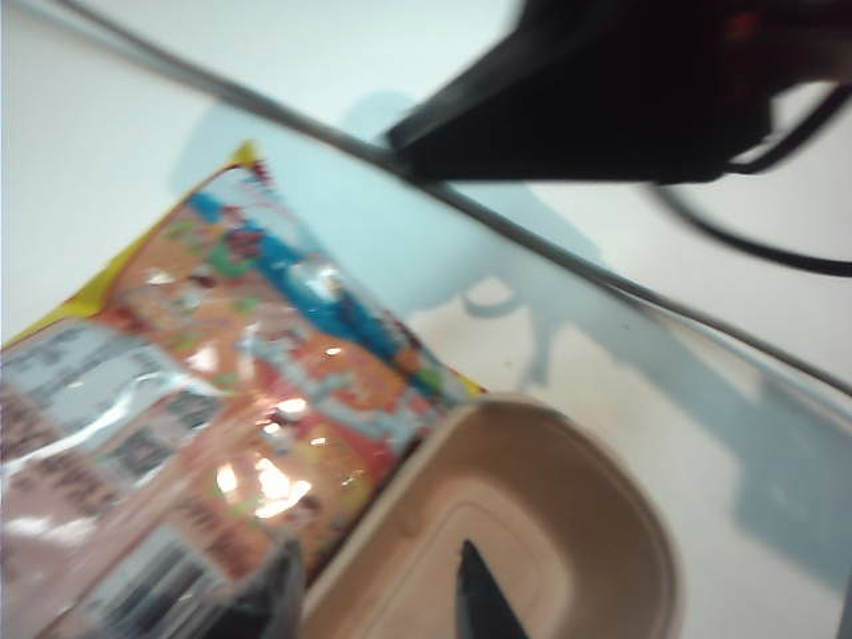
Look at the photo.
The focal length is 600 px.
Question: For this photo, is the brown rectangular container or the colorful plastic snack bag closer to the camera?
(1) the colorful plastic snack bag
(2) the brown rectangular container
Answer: 1

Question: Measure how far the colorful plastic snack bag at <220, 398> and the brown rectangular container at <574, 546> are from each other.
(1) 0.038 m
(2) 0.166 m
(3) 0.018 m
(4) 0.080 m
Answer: 2

